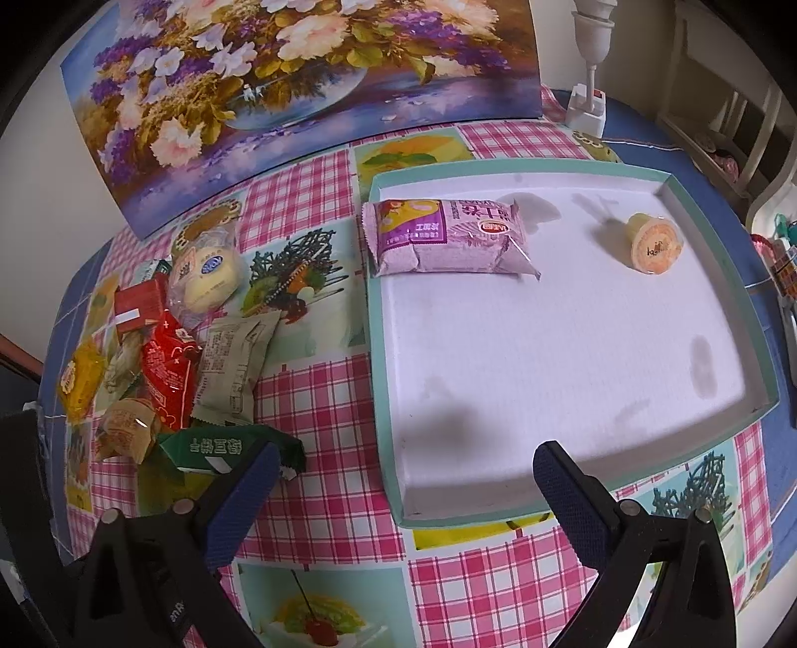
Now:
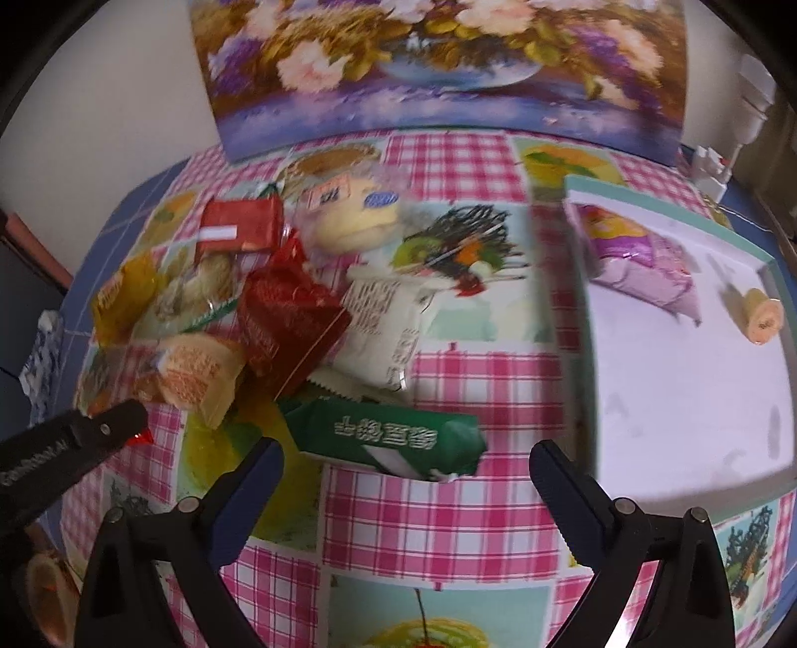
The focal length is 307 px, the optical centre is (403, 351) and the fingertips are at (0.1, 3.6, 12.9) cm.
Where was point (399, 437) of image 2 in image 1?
[222, 448]
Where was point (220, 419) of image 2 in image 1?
[142, 457]
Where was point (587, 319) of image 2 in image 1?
[370, 318]
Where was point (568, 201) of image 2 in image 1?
[369, 203]
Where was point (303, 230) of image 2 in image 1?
[177, 299]
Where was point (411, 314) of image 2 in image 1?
[243, 351]
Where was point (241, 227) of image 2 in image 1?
[140, 307]
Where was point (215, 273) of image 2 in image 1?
[132, 348]
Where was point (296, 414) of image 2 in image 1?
[168, 442]
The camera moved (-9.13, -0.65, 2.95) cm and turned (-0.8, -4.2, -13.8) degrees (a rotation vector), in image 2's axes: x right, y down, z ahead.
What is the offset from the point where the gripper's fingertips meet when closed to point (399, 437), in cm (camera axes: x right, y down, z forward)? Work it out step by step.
Match in image 1: (222, 448)
Lens distortion: too large to triangulate
Estimated depth ≈ 11.1 cm
Right of the camera = (x - centre x) × depth / focal length = (399 - 403) × 11.1 / 307 = -0.1 cm
Down from the camera = (y - centre y) × depth / focal length = (437 - 351) × 11.1 / 307 = 3.1 cm
Offset = (right, down, depth) - fingertips = (-0.1, 3.1, 11.1) - (0.1, 3.6, 12.9) = (-0.2, -0.5, -1.8) cm
Between the fingers? yes
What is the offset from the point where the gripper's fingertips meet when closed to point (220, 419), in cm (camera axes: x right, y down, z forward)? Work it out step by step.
Match in image 1: (142, 457)
Lens distortion: too large to triangulate
Estimated depth ≈ 13.1 cm
Right of the camera ≈ -9.2 cm
Down from the camera ≈ 3.4 cm
Offset = (right, down, depth) - fingertips = (-9.2, 3.4, 13.1) - (0.1, 3.6, 12.9) = (-9.3, -0.2, 0.2) cm
Between the fingers? no
